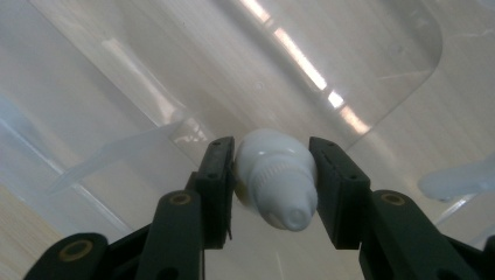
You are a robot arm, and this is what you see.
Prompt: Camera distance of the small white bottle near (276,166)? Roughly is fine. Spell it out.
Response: seventy-nine millimetres

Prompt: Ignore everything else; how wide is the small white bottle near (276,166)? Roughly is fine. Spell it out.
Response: twenty-five millimetres

